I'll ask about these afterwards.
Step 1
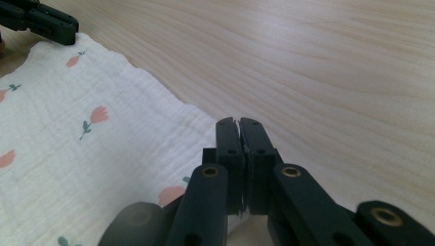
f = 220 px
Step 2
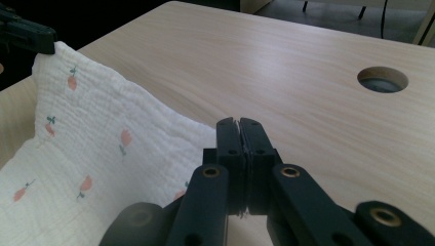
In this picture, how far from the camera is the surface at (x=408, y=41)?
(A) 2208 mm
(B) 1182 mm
(B) 1182 mm
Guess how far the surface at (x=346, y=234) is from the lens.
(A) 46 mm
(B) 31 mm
(A) 46 mm
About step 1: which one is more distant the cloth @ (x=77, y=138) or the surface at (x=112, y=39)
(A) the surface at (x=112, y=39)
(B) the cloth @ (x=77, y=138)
(A) the surface at (x=112, y=39)
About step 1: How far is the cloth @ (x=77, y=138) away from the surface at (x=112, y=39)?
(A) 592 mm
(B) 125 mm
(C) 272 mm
(B) 125 mm
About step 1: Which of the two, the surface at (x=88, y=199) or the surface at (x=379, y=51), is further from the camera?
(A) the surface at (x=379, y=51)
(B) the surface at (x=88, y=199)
(A) the surface at (x=379, y=51)
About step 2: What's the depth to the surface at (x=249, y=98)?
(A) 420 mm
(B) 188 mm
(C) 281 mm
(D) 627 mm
(C) 281 mm
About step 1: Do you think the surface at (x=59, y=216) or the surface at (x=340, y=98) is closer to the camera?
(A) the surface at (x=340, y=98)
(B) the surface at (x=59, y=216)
(B) the surface at (x=59, y=216)
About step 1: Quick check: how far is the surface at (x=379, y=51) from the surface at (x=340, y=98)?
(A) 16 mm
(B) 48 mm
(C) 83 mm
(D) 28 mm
(B) 48 mm
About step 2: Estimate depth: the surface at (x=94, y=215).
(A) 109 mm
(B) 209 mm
(B) 209 mm
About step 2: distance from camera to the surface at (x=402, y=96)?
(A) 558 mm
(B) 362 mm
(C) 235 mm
(C) 235 mm
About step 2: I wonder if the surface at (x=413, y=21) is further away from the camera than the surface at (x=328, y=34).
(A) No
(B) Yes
(B) Yes
